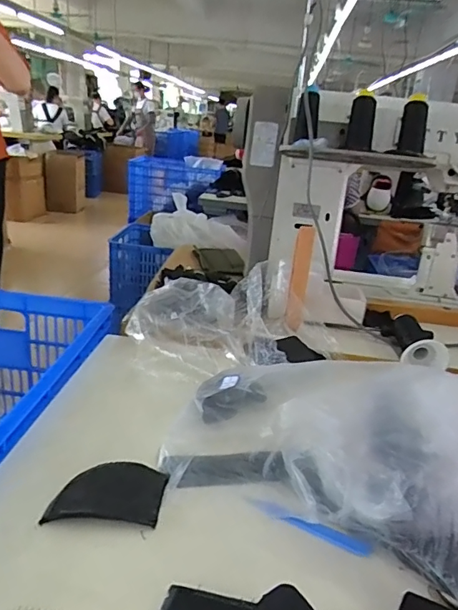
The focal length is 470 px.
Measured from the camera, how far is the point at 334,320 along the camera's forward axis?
0.88m

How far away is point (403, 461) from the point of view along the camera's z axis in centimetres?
42.6

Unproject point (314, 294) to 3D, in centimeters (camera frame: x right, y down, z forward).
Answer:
(15.9, -2.0, 88.1)

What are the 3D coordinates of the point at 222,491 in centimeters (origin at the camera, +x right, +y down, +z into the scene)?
(-0.7, 20.0, 50.7)

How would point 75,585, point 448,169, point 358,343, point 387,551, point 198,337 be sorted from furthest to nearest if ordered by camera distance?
point 448,169
point 358,343
point 198,337
point 387,551
point 75,585

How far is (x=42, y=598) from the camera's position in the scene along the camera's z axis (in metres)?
0.39

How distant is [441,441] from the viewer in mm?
428

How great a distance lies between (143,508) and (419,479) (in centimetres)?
26.2

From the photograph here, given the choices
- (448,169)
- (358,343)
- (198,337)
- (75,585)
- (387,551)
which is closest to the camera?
(75,585)

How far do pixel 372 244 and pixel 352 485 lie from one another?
1807 mm

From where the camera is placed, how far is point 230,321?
798mm

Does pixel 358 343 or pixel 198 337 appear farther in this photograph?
pixel 358 343

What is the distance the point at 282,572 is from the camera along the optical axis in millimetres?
418

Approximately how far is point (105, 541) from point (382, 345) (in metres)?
0.59

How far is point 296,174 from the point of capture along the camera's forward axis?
3.202ft

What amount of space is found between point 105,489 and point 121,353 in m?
0.28

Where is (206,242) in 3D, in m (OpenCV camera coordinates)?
(-0.086, -0.234, 1.788)

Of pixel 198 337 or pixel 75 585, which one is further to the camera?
pixel 198 337

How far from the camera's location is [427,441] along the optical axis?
43.1 centimetres

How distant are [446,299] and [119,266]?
1.32m

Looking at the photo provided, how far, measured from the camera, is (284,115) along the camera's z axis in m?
0.93

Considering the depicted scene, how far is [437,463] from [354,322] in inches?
18.35

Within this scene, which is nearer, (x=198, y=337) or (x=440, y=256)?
(x=198, y=337)
